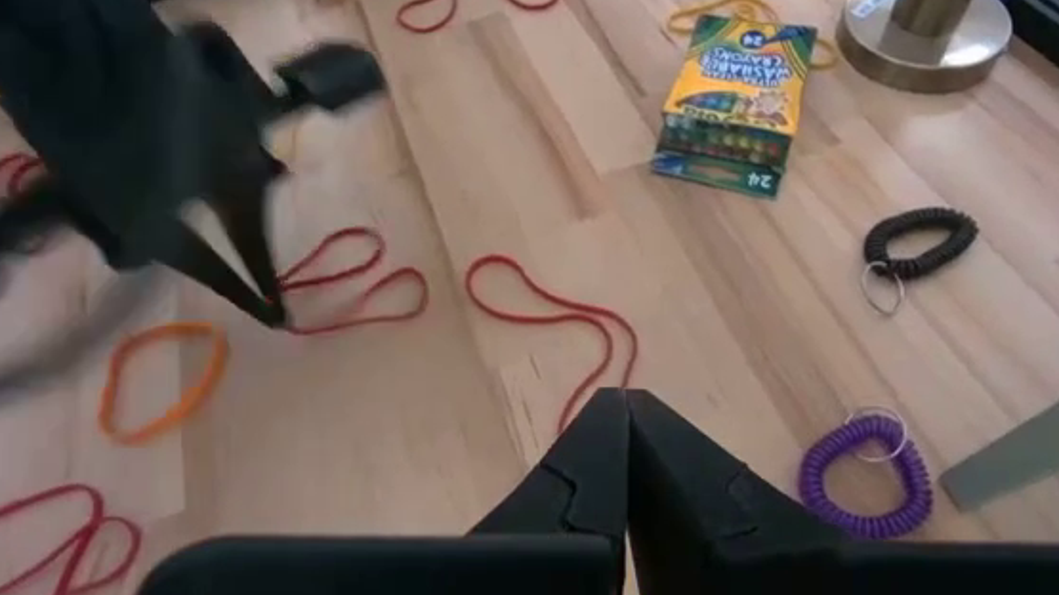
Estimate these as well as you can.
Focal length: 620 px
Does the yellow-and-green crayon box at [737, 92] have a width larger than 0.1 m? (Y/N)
N.
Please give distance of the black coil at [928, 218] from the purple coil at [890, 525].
0.161 m.
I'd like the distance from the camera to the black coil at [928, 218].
0.313 m.
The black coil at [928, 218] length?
0.059 m.
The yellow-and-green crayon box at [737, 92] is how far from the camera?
0.347 m.
